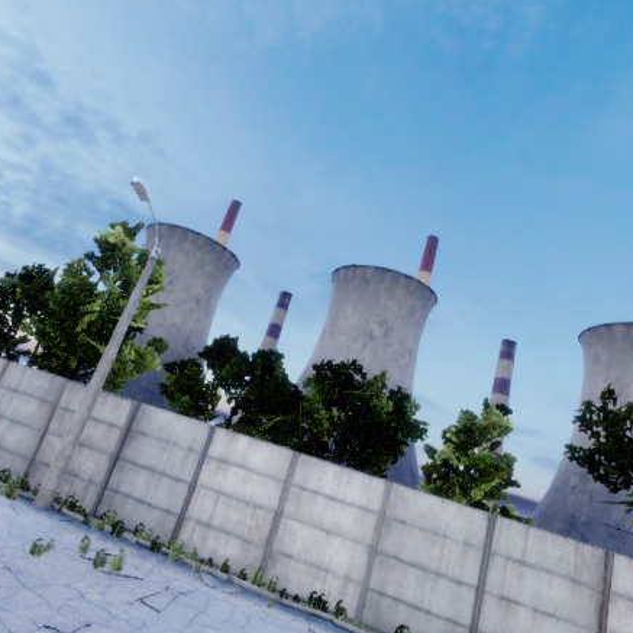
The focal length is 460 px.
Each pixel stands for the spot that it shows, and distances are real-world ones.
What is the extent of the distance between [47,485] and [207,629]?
7557mm

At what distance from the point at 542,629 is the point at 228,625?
797cm

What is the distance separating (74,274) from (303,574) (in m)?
15.2

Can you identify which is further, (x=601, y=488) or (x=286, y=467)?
(x=601, y=488)

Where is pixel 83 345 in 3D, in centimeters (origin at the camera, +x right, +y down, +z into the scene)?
(-937, 118, 1862)

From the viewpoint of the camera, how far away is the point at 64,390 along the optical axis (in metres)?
16.4

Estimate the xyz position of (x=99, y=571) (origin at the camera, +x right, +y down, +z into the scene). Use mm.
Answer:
(-4848, 5686, 10527)

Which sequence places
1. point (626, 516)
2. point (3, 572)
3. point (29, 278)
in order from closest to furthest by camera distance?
1. point (3, 572)
2. point (29, 278)
3. point (626, 516)

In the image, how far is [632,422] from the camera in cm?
1683

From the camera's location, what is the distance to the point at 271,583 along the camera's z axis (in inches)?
523

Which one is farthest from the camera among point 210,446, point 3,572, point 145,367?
point 145,367

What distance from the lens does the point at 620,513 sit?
7487cm

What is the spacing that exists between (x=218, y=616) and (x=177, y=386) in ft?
30.1

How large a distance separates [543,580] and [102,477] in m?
13.3

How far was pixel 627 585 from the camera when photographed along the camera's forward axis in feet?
39.8

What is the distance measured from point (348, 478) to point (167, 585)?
554 cm

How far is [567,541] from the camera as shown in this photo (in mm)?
12513

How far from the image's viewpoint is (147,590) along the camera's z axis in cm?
1031

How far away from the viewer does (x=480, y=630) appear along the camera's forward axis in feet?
40.3

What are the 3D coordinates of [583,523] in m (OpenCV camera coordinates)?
(43.44, 33.83, 77.20)

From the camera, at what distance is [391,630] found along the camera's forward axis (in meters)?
12.6

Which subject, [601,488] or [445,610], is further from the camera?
[601,488]

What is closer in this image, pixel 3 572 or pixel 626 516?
pixel 3 572
